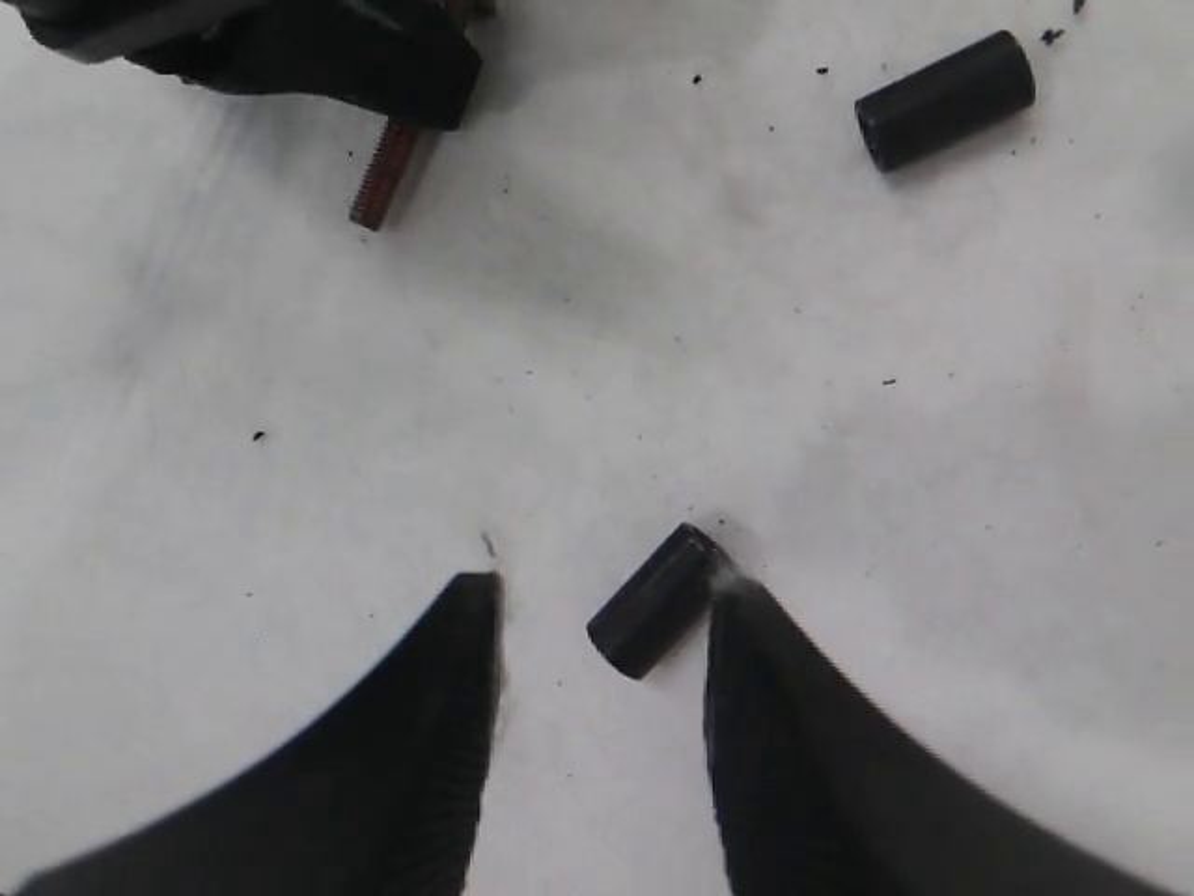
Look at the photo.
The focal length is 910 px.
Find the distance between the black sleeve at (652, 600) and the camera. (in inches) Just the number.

8.0

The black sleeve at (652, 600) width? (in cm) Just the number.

1.7

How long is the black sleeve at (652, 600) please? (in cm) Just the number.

3.6

